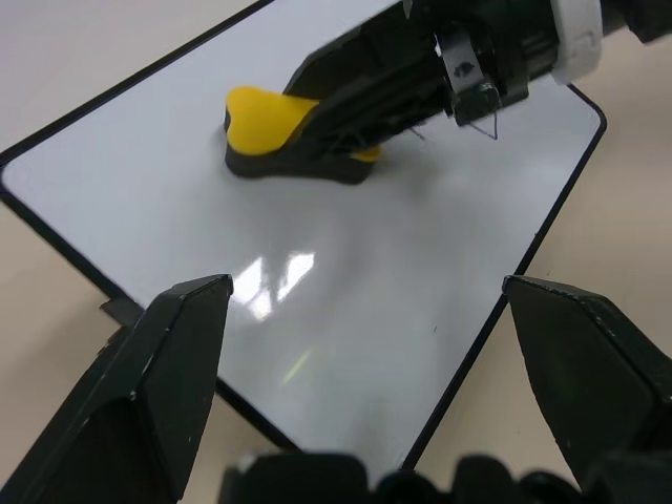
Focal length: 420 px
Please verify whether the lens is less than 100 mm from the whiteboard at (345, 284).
No
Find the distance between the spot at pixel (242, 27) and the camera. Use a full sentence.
The distance between the camera and the spot at pixel (242, 27) comes out to 204 mm.
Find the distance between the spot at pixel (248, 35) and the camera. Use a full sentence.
The estimated depth of the spot at pixel (248, 35) from the camera is 203 mm.
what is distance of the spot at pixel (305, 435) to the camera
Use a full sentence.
The depth at the spot at pixel (305, 435) is 153 mm.
